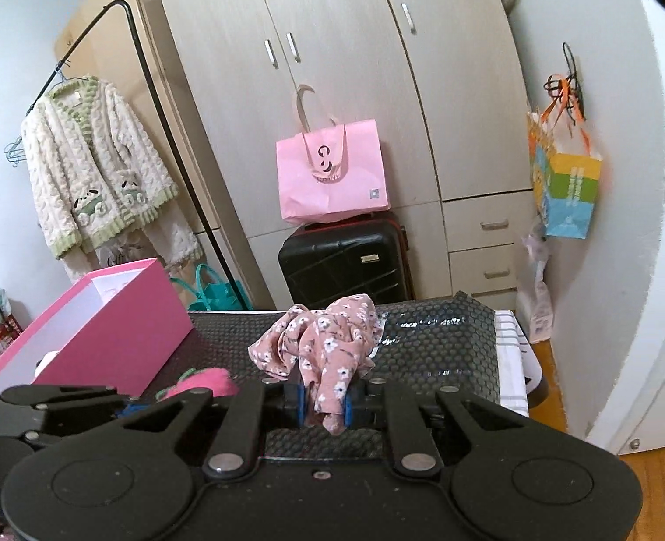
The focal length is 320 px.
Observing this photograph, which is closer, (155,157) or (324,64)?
(324,64)

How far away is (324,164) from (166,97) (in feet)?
2.524

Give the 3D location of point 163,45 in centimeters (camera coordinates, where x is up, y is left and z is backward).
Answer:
(96.1, 68.4, -98.8)

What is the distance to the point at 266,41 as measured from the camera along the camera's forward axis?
2.717 feet

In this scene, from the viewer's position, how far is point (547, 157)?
0.542 m

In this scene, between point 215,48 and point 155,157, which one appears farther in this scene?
point 155,157

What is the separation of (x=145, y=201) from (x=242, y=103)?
1.774 feet

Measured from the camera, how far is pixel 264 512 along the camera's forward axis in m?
0.042

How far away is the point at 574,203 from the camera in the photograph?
0.522m

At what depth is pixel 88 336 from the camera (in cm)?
25.7

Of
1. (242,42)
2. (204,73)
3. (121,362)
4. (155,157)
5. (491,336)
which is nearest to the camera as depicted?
(491,336)

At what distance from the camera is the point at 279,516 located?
0.041 metres

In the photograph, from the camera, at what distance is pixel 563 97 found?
0.484 metres

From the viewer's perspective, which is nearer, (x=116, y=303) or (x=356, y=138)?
(x=116, y=303)

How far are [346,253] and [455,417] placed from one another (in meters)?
0.832

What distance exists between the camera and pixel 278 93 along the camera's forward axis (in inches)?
36.01

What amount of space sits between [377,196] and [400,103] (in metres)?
0.311

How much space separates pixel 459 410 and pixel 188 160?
1370 mm

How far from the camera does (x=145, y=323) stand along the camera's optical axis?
334 millimetres

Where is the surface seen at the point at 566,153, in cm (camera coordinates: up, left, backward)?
(23.1, -44.4, -47.5)

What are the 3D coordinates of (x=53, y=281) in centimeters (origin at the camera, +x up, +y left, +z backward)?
(-2.1, 140.8, -120.6)

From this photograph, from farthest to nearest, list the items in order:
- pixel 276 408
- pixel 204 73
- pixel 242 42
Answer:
pixel 204 73
pixel 242 42
pixel 276 408

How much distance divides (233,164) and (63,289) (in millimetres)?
1146
